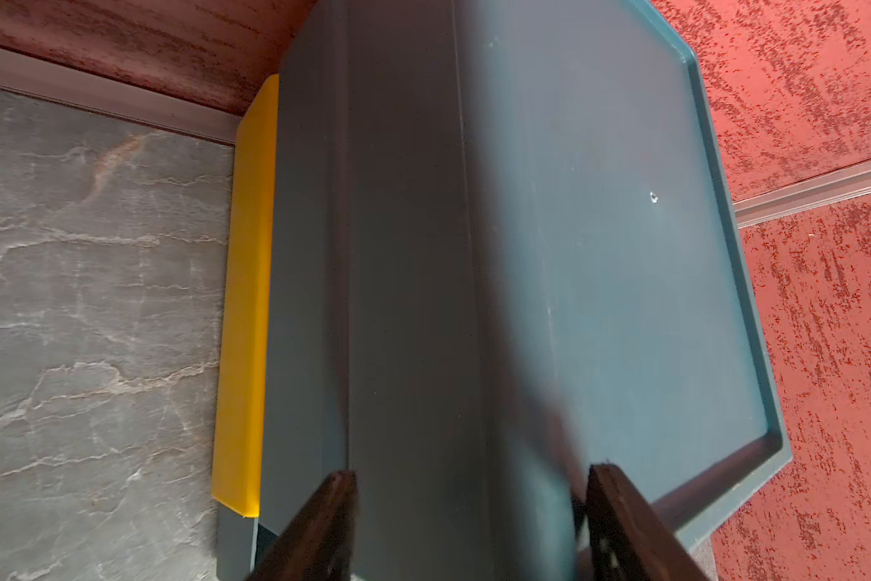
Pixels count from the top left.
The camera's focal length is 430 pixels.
The lateral offset of the yellow strip from the gripper fingertips is 111 millimeters left.
Seen from the camera, the yellow strip lies at a depth of 210 millimeters.
